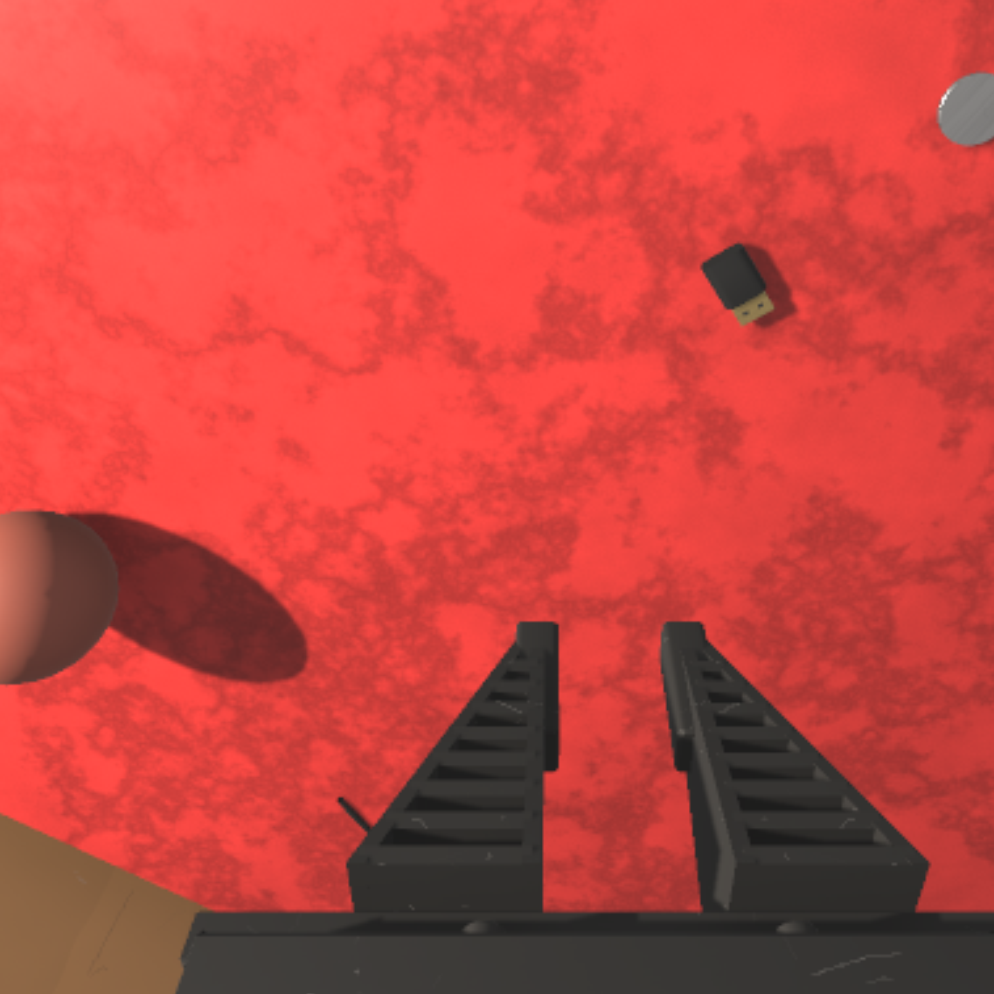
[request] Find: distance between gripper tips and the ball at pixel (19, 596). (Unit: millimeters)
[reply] Roughly 302mm
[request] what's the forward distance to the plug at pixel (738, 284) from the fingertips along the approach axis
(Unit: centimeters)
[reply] Roughly 19.8cm
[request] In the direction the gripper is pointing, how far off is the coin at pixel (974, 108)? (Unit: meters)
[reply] Roughly 0.201m
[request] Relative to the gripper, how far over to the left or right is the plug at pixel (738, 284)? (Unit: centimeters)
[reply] Right by 6.0cm
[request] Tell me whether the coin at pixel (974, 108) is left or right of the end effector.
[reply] Right
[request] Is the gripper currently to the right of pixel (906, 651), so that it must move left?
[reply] No
